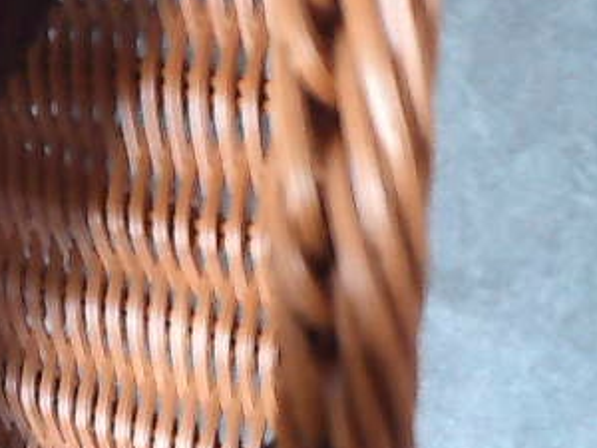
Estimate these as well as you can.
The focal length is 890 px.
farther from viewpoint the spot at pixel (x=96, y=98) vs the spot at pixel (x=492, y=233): the spot at pixel (x=492, y=233)
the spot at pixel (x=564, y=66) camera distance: 220 millimetres
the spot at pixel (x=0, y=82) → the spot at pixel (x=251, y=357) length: 60 millimetres
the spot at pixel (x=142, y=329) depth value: 171 millimetres
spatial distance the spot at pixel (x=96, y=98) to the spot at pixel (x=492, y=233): 111 millimetres
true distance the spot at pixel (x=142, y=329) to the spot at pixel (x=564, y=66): 122 millimetres
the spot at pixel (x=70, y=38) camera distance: 174 millimetres
